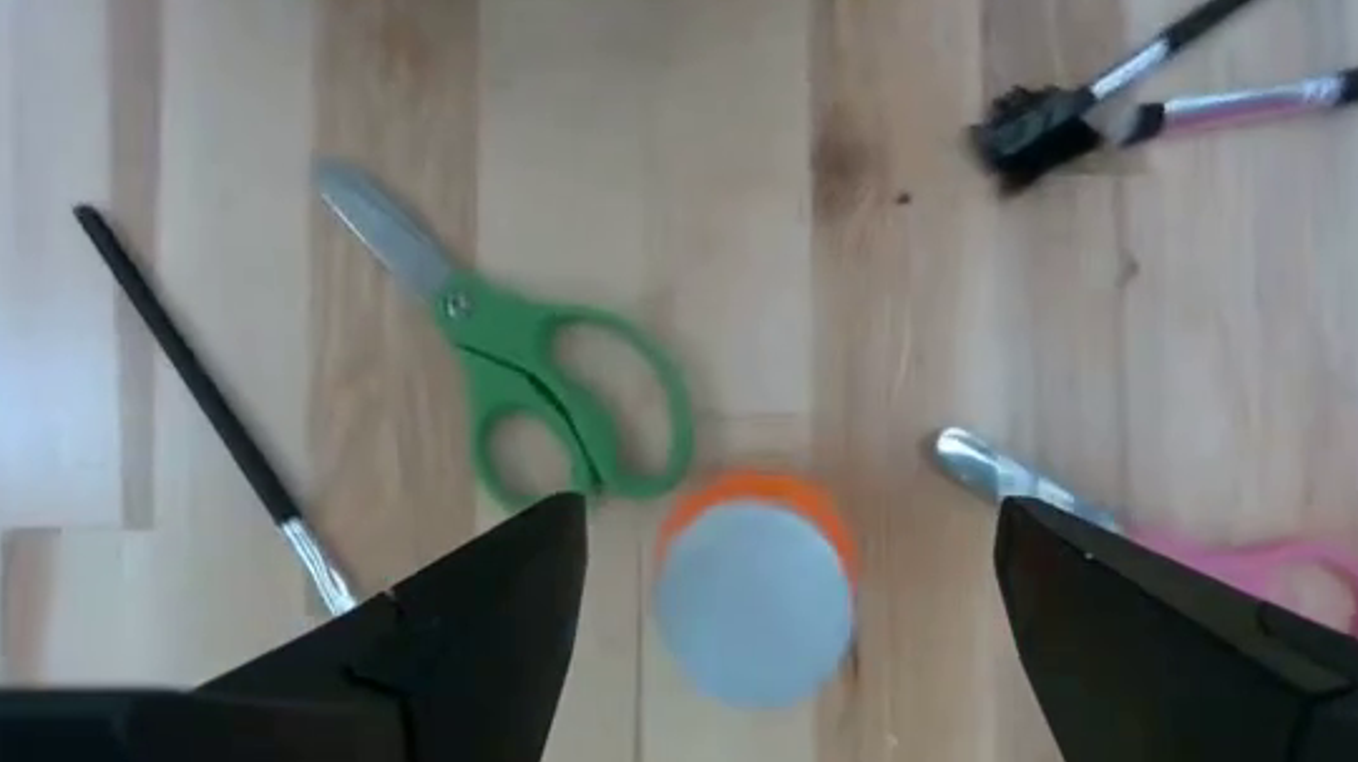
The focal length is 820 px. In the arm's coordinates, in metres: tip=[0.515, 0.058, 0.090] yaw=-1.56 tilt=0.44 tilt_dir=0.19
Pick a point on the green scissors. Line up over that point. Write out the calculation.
Green scissors: at (501, 325)
Going straight down, the gripper lands at: (795, 528)
Gap right in the image: about -0.075 m
Gap up in the image: about 0.043 m
Image right, in the arm's axes = (cos(yaw), sin(yaw)) = (cos(-1.56), sin(-1.56)) = (0.011, -1.000)
Image up, in the arm's axes = (-sin(yaw), cos(yaw)) = (1.000, 0.011)
Move = gap right * image right + gap up * image up = -0.075 * (0.011, -1.000) + 0.043 * (1.000, 0.011) = (0.042, 0.075) m
Goal = tip + move = (0.515, 0.058) + (0.042, 0.075) = (0.557, 0.133) m
Distance to move = sqrt(0.042^2 + 0.075^2) = 0.086 m
Already lined up (within 0.02 m)? 0.086 >= 0.02, so no
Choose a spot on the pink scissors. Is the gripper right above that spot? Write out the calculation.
Pink scissors: at (977, 471)
Going straight down, the gripper lands at: (795, 528)
Gap right in the image: about 0.044 m
Gap up in the image: about 0.006 m
Image right, in the arm's axes = (cos(yaw), sin(yaw)) = (cos(-1.56), sin(-1.56)) = (0.011, -1.000)
Image up, in the arm's axes = (-sin(yaw), cos(yaw)) = (1.000, 0.011)
Move = gap right * image right + gap up * image up = 0.044 * (0.011, -1.000) + 0.006 * (1.000, 0.011) = (0.006, -0.044) m
Goal = tip + move = (0.515, 0.058) + (0.006, -0.044) = (0.521, 0.014) m
Distance to move = sqrt(0.006^2 + (-0.044)^2) = 0.044 m
Lined up (within 0.02 m)? 0.044 >= 0.02, so no
